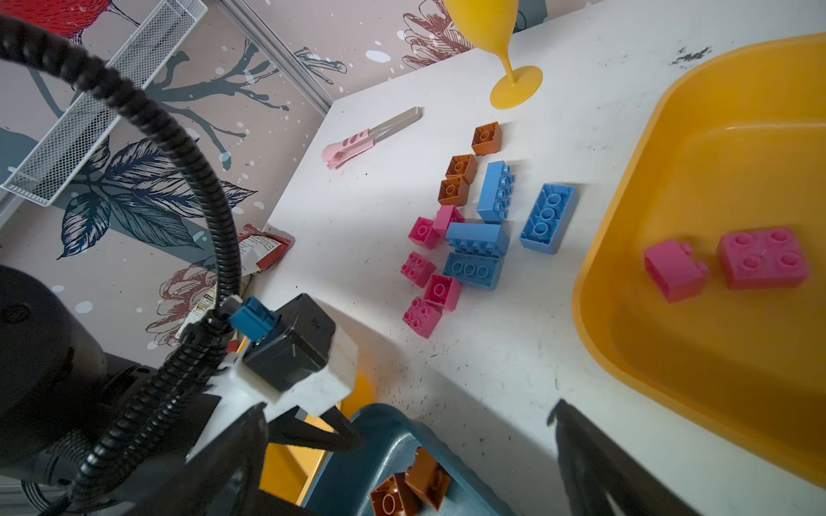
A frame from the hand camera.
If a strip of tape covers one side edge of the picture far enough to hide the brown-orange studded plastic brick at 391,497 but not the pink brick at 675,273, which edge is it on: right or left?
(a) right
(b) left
b
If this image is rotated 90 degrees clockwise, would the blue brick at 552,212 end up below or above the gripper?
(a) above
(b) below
b
